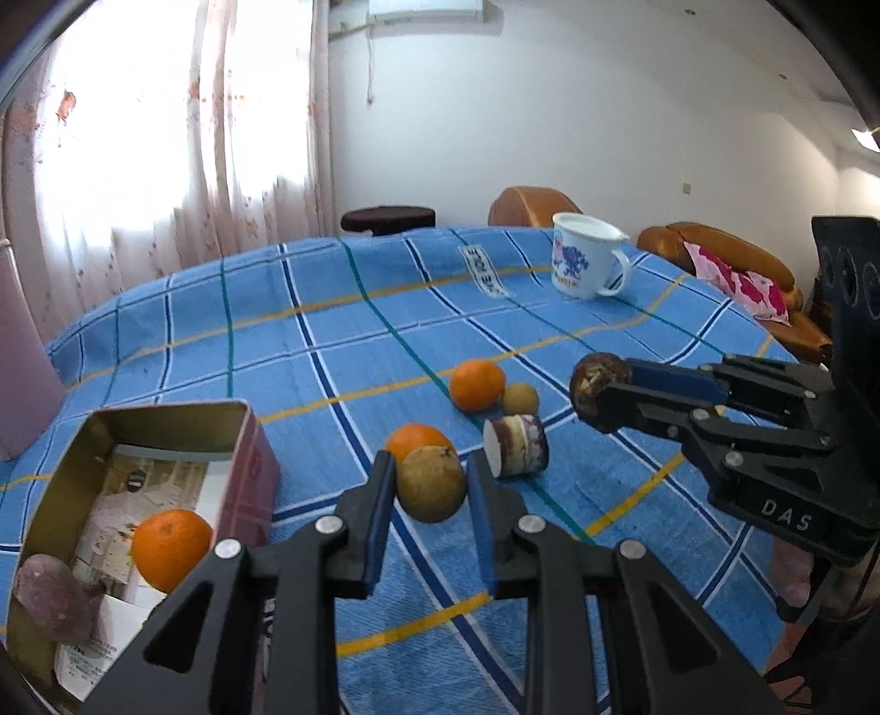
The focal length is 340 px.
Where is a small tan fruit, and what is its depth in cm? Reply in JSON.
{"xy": [521, 398], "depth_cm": 21.2}
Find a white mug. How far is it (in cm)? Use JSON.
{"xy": [584, 242], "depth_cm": 35.0}
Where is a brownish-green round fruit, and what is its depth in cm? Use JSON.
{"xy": [432, 487], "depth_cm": 10.7}
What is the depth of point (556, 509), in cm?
16.2
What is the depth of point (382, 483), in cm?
9.9
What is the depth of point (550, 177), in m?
2.017
